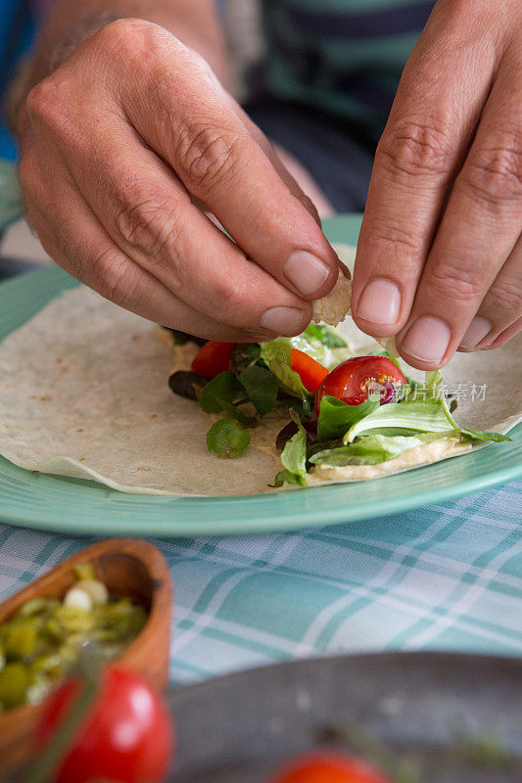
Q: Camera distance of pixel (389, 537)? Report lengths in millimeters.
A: 391 mm or so.
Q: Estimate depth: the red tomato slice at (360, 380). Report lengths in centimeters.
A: It's roughly 44.2 cm from the lens.
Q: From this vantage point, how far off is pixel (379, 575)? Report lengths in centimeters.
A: Its depth is about 37.4 cm.
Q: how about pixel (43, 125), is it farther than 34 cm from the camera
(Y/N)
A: Y.
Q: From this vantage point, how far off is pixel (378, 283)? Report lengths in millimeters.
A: 389 mm from the camera.
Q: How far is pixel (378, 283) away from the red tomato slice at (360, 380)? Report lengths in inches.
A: I get 2.4 in.
